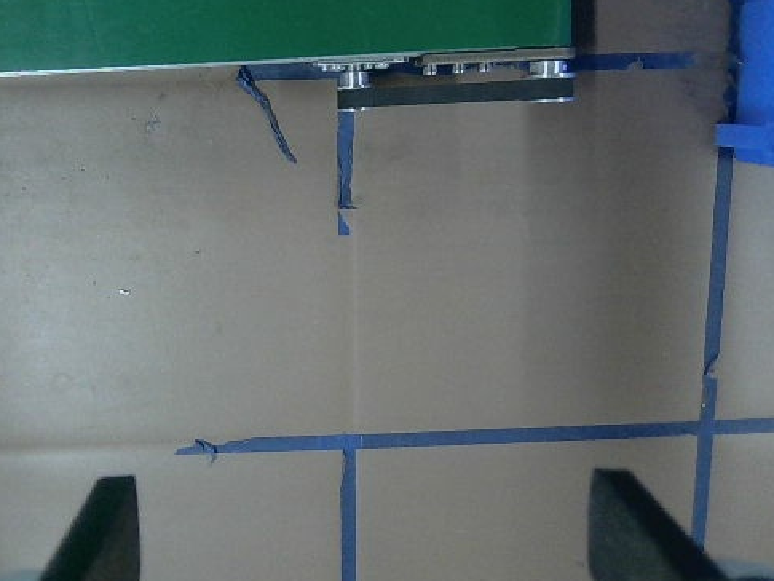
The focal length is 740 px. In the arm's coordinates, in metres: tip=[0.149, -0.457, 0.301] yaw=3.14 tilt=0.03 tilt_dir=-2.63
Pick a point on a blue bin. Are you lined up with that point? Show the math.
Blue bin: at (771, 130)
Where the gripper would land: (312, 267)
Error right in the picture ≈ 0.253 m
Error up in the picture ≈ 0.078 m
Picture right, in the arm's axes = (cos(yaw), sin(yaw)) = (cos(3.14), sin(3.14)) = (-1.000, 0.002)
Picture up, in the arm's axes = (-sin(yaw), cos(yaw)) = (-0.002, -1.000)
Move = error right * picture right + error up * picture up = 0.253 * (-1.000, 0.002) + 0.078 * (-0.002, -1.000) = (-0.253, -0.077) m
Target = tip + move = (0.149, -0.457) + (-0.253, -0.077) = (-0.104, -0.534) m
Distance to move = sqrt((-0.253)^2 + (-0.077)^2) = 0.264 m
Lined up (within 0.02 m)? 0.264 >= 0.02, so no
